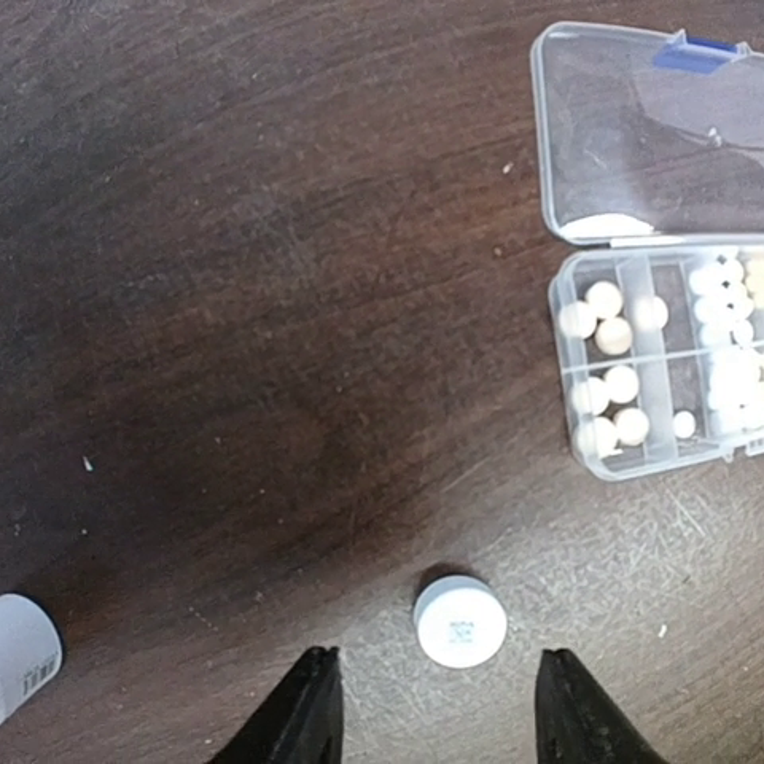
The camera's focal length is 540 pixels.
**Question:** The white bottle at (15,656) stays put; if you carried the white cap at (460,619) there, would you move it right or left across the image?
**Answer:** Left

**Question:** Does a forward move of 0.02 meters leave the gripper's fingertips short of the white cap at (460,619)?
**Answer:** Yes

